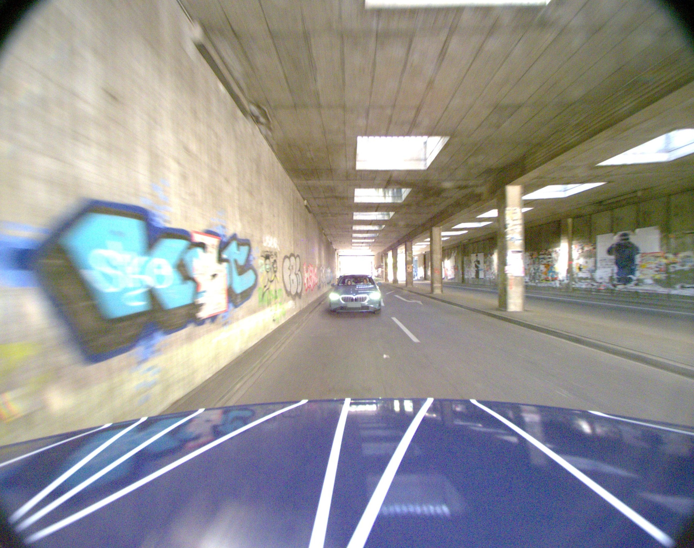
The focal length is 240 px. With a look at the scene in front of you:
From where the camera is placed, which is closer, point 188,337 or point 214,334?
point 188,337

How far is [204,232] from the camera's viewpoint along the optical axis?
3.55 meters

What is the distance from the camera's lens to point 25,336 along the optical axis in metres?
1.58

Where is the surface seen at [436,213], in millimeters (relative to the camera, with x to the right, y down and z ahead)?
(4990, -3533, 13735)

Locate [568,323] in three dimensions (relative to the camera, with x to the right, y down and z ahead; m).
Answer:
(5.88, 1.24, 6.53)

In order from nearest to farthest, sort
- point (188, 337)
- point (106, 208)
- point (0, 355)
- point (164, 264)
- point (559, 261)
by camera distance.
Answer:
point (0, 355) < point (106, 208) < point (164, 264) < point (188, 337) < point (559, 261)

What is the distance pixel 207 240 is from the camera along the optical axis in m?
3.61

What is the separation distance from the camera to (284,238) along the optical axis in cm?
782

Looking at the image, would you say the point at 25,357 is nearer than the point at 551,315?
Yes

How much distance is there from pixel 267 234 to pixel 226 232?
207 cm

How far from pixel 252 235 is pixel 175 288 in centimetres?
250

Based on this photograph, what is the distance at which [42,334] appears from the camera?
1660mm

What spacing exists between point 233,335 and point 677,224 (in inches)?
664

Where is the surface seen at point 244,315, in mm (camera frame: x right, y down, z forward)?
(-2030, 765, 4765)

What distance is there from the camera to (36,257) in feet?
5.44

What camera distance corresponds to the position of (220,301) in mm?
3924

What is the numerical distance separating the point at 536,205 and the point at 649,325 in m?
7.96

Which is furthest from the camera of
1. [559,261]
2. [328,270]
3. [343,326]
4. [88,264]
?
[328,270]

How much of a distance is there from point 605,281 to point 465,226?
871 cm

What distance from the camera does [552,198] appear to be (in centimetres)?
1154

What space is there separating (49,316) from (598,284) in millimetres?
19456

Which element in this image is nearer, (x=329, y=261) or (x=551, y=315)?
(x=551, y=315)

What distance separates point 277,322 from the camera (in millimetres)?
6824
